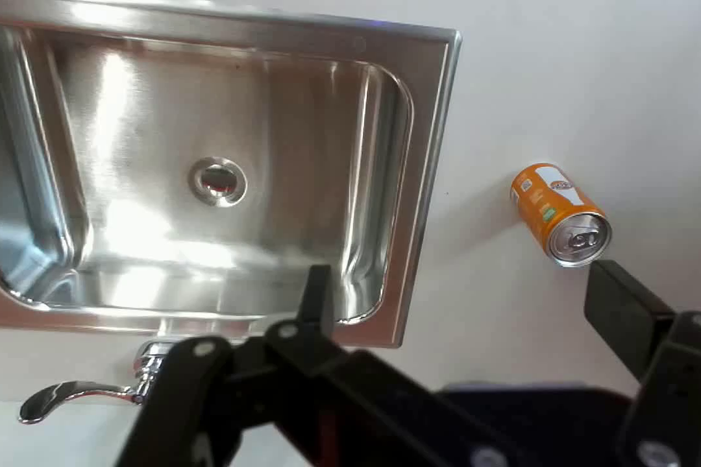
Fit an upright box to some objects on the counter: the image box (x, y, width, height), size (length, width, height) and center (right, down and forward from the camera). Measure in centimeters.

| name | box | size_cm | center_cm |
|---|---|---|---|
| orange soda can | [510, 163, 101, 104] | [5.9, 5.3, 10.1] | [18.7, -2.4, 42.9] |

